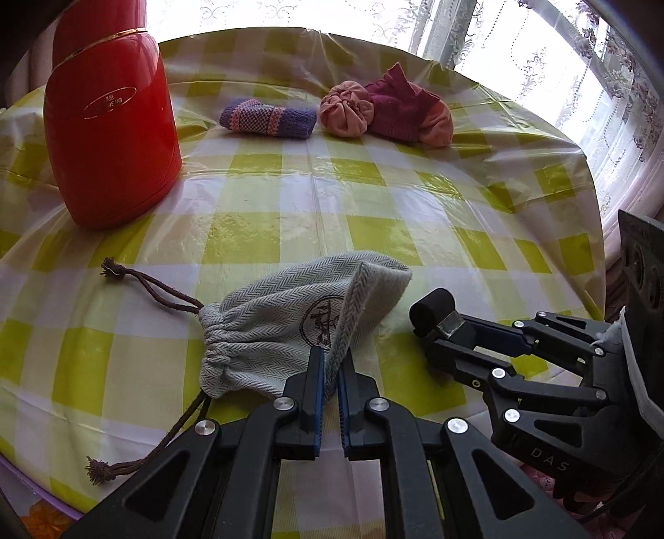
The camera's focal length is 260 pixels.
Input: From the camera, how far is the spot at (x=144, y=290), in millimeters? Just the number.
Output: 142
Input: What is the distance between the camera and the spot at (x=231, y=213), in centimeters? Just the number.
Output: 19.7
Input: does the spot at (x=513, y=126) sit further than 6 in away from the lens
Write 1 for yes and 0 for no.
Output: 1
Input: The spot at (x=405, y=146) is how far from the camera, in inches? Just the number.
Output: 14.0
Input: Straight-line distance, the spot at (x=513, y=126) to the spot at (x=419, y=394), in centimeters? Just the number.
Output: 44.8
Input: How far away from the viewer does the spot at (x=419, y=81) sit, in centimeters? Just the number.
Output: 36.9
